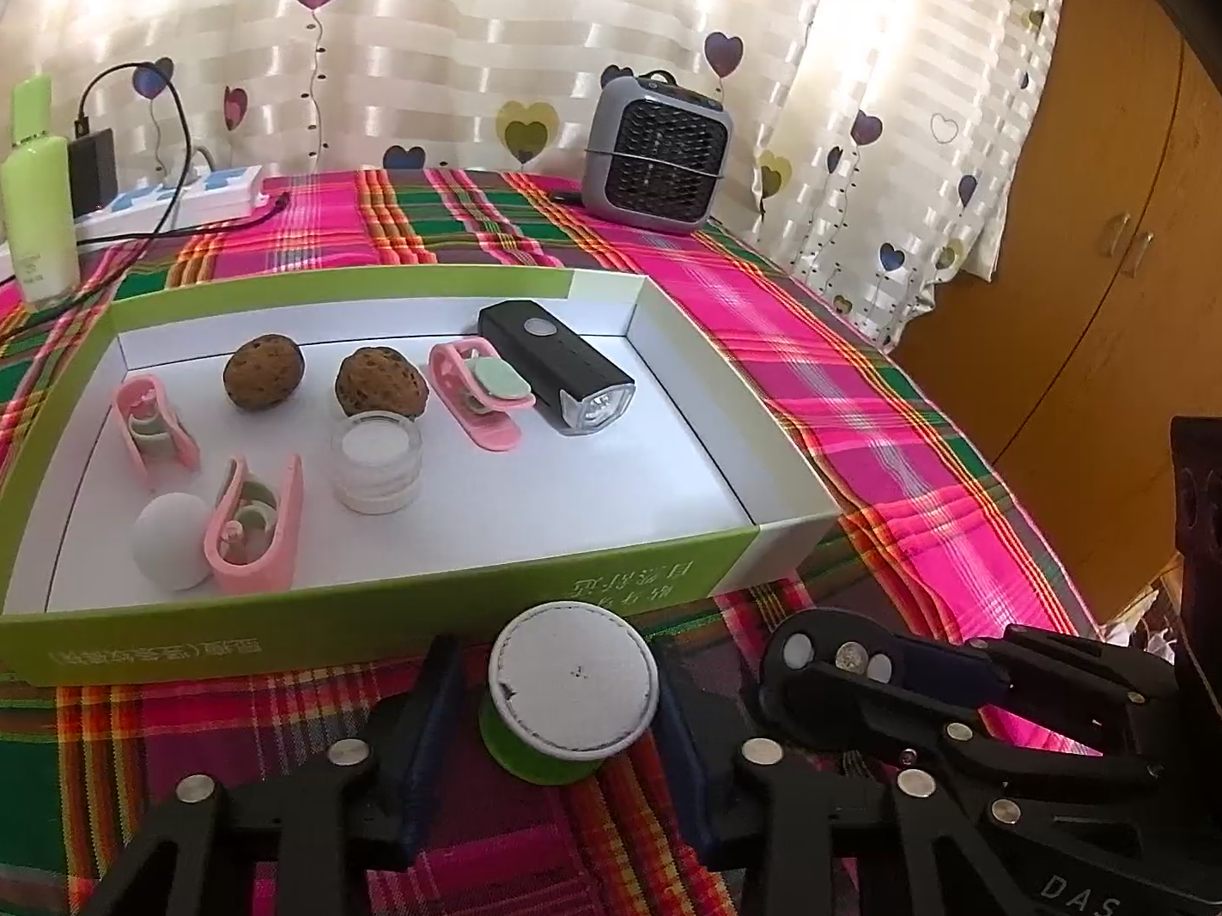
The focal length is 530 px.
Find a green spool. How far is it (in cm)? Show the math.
Location: (567, 710)
Endpoints: (509, 623), (612, 755)
Apparent span = sqrt((612 - 509)**2 + (755 - 623)**2) = 167 px
True span ~ 3.2 cm
Depth = focal length * true span / apparent span = 530 * 3.2 / 167 = 10.2 cm
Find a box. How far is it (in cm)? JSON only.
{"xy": [380, 620], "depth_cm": 10.7}
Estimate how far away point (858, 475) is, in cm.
22.1
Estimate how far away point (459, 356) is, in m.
0.17
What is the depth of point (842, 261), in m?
0.74
